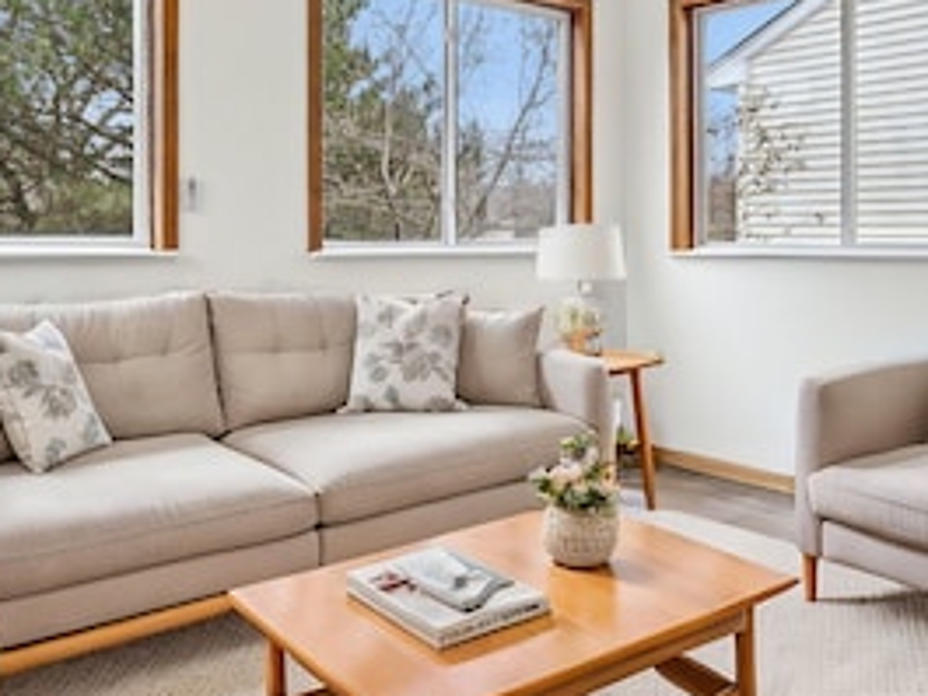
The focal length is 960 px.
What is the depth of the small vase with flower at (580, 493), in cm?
207.2
